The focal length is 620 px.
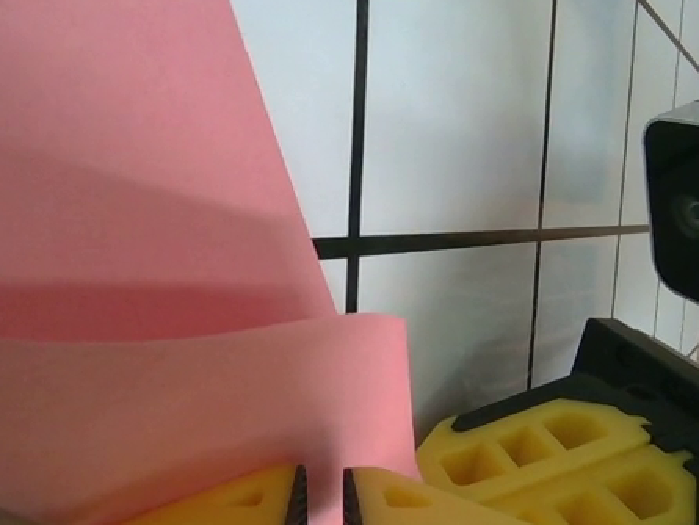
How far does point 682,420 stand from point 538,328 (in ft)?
0.238

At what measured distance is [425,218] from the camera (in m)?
0.140

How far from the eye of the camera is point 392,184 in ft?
0.419

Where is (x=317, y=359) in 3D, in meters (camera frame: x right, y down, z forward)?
(-0.005, 0.014, 0.089)

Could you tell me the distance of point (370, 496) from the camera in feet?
0.259

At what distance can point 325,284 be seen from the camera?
0.112 meters

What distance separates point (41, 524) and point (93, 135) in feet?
0.149

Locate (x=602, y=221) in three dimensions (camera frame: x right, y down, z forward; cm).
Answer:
(10.2, -1.6, 25.6)

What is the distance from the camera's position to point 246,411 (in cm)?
8.1

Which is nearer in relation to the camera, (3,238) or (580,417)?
(3,238)

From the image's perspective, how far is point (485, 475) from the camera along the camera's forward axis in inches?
5.17

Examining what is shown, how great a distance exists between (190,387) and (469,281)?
100mm

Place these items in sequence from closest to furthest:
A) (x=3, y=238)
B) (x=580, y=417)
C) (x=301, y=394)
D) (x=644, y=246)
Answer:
(x=3, y=238), (x=301, y=394), (x=580, y=417), (x=644, y=246)

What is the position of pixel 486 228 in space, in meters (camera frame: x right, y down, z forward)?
(0.036, -0.009, 0.166)

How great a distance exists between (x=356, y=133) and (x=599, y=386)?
8.3 cm

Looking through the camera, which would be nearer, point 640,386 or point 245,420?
point 245,420

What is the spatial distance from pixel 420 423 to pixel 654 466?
4.9 cm

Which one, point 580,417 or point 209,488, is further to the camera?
point 580,417

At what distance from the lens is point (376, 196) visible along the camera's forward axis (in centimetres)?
12.3

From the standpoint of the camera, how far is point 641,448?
0.125 m

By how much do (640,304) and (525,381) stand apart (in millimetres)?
158

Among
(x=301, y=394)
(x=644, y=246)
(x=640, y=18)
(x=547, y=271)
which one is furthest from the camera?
(x=644, y=246)

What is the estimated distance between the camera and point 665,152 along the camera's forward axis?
0.133 meters
